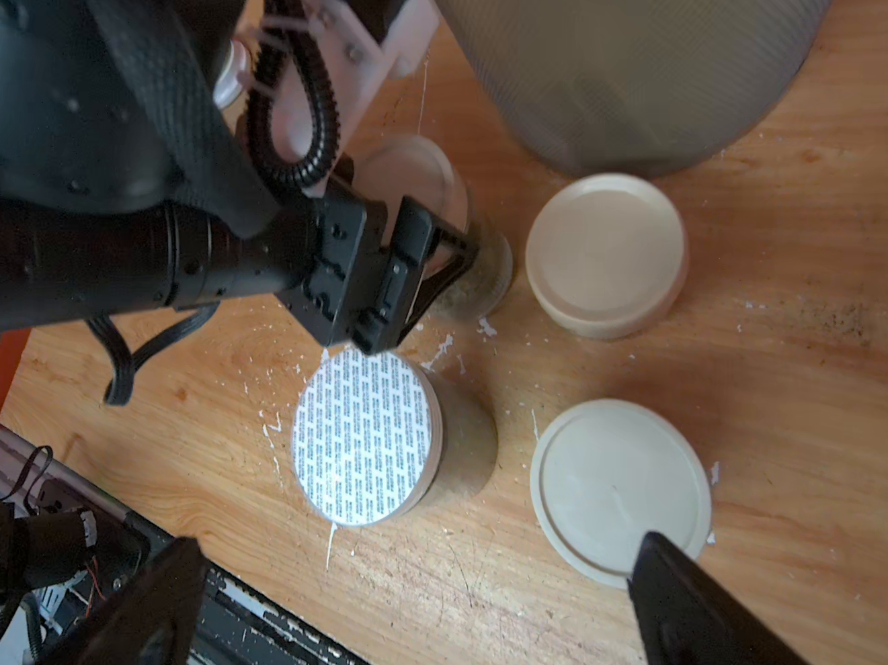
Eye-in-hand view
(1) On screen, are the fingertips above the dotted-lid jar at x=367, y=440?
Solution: no
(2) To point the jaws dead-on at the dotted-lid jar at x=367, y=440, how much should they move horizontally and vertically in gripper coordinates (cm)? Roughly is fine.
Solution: left 3 centimetres, then down 7 centimetres
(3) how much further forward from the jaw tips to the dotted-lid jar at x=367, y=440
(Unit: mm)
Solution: approximately 113 millimetres
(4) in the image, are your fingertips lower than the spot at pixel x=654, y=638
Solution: no
